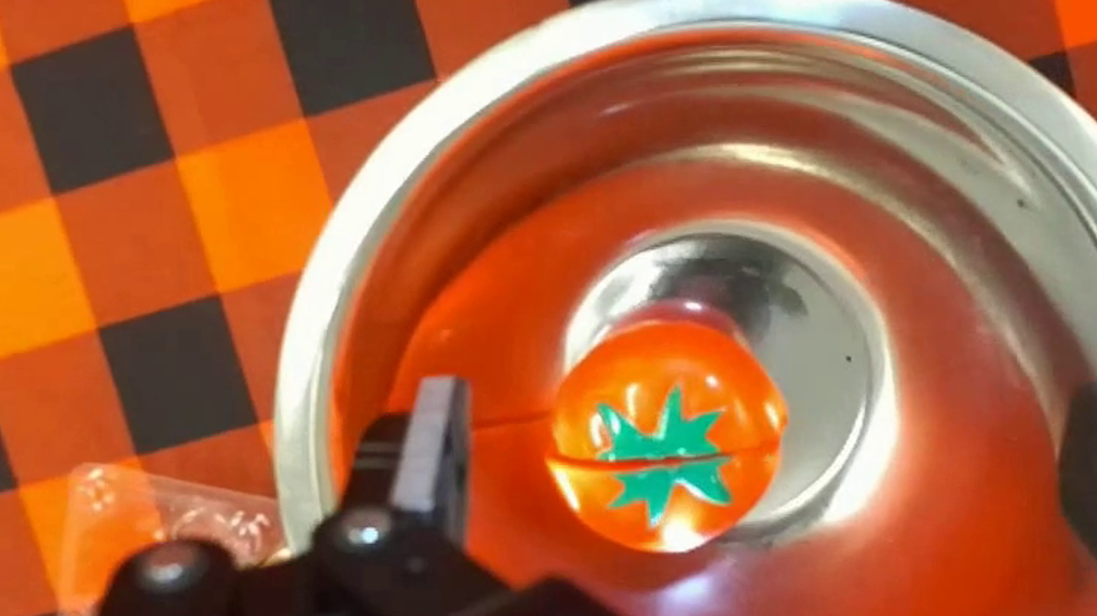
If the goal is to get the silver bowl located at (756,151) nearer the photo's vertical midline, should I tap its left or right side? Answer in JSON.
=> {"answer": "right"}
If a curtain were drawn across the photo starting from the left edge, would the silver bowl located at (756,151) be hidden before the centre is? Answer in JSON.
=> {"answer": "no"}
